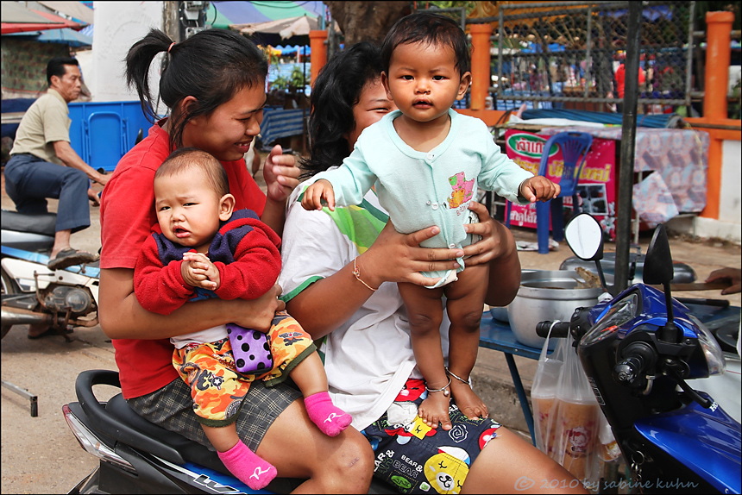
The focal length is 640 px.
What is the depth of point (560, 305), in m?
2.252
